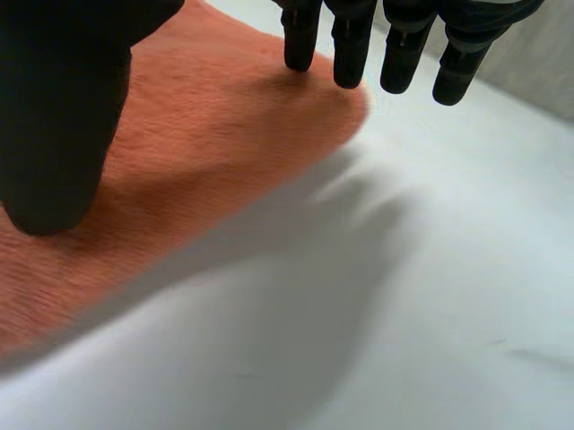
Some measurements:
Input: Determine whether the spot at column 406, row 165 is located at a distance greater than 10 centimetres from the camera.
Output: yes
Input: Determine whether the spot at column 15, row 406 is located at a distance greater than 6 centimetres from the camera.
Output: yes
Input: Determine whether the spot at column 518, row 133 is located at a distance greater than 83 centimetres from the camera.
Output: no
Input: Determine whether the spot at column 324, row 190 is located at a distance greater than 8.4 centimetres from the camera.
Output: yes
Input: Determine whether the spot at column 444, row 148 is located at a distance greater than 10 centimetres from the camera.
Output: yes
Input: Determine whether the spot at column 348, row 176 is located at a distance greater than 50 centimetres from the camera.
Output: no
